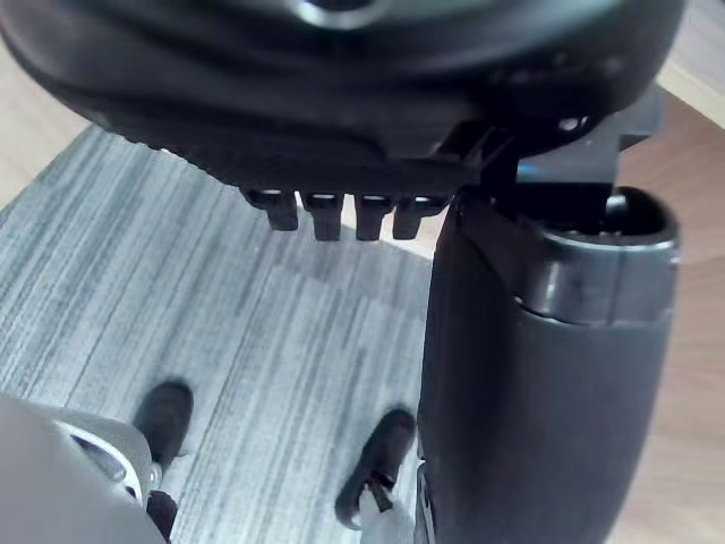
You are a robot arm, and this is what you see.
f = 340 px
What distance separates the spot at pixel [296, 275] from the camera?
Roughly 0.582 m.
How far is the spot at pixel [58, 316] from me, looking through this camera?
Roughly 0.475 m.
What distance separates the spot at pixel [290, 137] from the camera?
Roughly 0.054 m.
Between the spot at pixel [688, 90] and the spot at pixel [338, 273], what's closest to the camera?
The spot at pixel [688, 90].
